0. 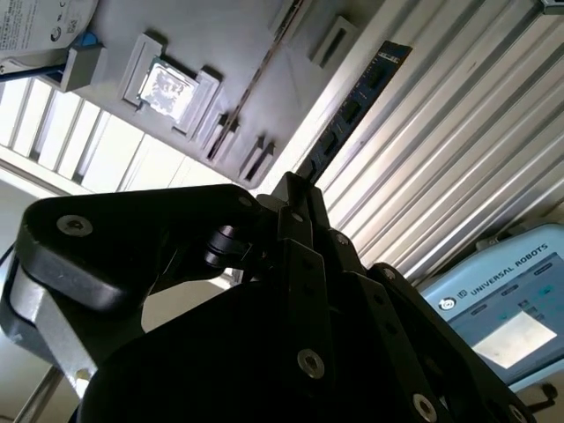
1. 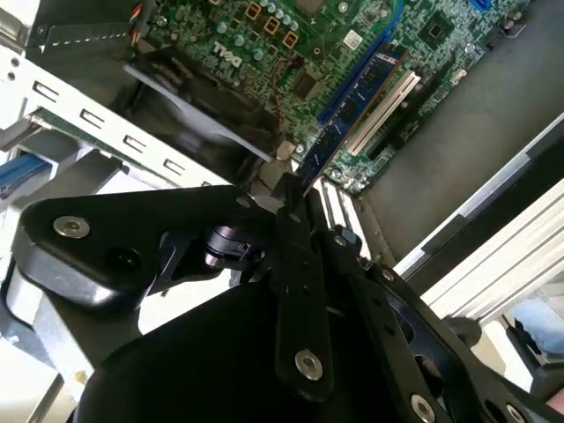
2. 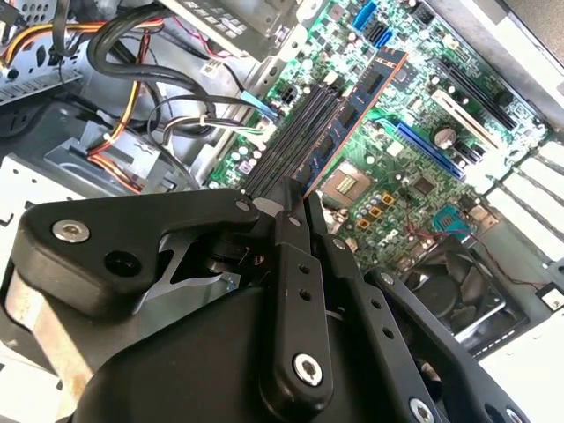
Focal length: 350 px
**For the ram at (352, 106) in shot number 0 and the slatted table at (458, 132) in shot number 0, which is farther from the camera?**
slatted table

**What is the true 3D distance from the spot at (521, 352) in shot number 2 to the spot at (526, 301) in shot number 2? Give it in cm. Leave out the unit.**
3.8

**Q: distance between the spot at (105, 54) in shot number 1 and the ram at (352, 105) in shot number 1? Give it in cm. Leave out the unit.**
19.0

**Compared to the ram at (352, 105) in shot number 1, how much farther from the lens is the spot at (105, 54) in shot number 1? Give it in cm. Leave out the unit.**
9.1

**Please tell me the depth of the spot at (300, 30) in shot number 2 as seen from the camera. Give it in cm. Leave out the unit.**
16.1

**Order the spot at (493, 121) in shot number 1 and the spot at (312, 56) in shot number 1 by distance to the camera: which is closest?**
spot at (493, 121) in shot number 1

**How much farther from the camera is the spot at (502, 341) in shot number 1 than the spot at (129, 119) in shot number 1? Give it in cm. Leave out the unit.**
92.5

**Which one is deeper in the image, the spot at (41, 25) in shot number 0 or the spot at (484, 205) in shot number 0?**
spot at (484, 205) in shot number 0

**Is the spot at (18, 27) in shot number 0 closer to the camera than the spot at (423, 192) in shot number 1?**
yes

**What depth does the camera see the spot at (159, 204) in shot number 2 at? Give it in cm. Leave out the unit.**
9.0

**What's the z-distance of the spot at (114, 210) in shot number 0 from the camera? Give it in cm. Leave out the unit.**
8.1

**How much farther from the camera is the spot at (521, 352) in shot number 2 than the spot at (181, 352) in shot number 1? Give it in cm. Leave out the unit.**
19.3

